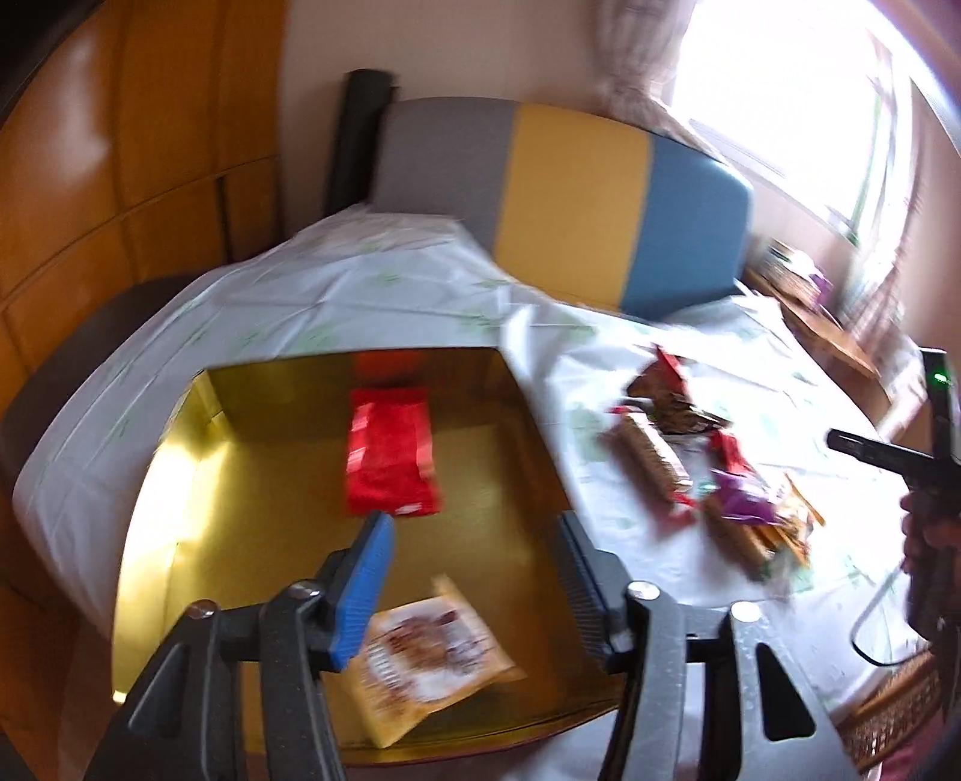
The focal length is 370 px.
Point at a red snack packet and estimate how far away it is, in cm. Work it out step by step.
Location: (391, 460)
Edge pixels: (346, 452), (432, 451)
Size in pixels = sqrt((432 - 346)**2 + (452 - 451)**2) = 86 px
Real size ~ 6.2 cm
Depth = focal length * real size / size in pixels = 370 * 6.2 / 86 = 26.7 cm
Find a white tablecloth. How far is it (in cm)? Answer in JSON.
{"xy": [361, 283], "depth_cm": 47.6}
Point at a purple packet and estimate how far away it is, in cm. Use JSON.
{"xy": [745, 502], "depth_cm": 22.4}
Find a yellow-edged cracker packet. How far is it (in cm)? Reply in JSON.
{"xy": [430, 655], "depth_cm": 15.3}
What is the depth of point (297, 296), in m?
0.44
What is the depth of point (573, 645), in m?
0.18
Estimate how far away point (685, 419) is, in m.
0.31
